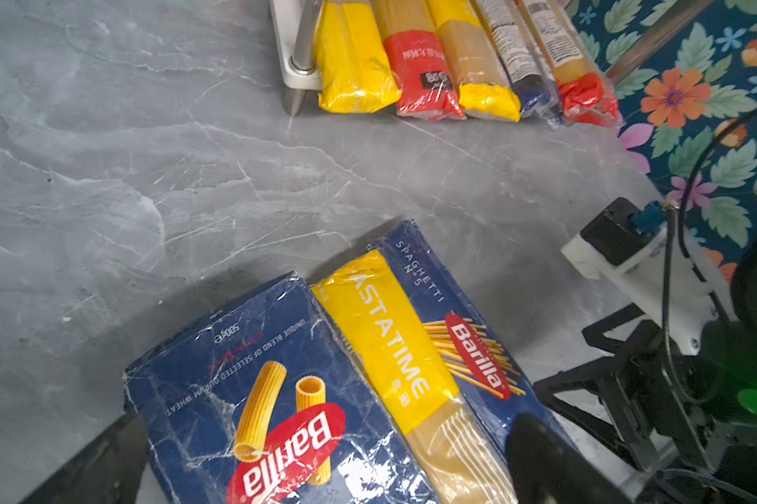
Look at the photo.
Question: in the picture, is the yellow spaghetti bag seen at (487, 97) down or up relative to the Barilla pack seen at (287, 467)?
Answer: up

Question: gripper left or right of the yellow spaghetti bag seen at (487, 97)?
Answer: left

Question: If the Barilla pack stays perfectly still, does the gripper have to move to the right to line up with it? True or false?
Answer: false

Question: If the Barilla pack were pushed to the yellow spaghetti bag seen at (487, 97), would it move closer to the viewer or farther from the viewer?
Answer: farther

